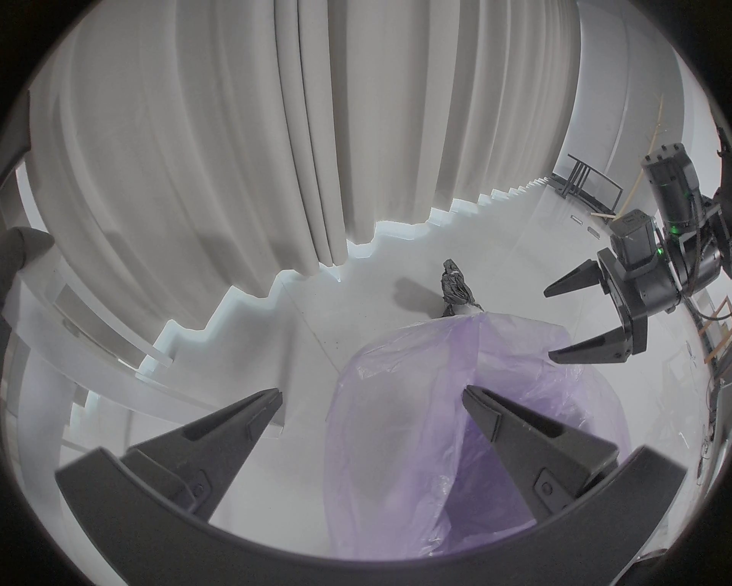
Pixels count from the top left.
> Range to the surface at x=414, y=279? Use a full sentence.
Relative to the camera, the surface at x=414, y=279 sits at a depth of 22.6 in.
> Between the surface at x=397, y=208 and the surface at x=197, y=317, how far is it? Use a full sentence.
The 3D distance between the surface at x=197, y=317 and the surface at x=397, y=208 comes to 27.8 in.
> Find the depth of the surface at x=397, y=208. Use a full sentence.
Seen from the camera, the surface at x=397, y=208 lies at a depth of 26.5 in.
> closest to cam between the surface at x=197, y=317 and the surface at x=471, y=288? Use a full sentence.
Of the surface at x=197, y=317 and the surface at x=471, y=288, the one in front from the camera's view is the surface at x=197, y=317.
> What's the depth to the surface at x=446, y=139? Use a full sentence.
The distance between the lens and the surface at x=446, y=139 is 21.6 in.
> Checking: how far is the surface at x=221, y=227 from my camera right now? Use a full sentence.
The distance from the camera to the surface at x=221, y=227 is 12.8 in.
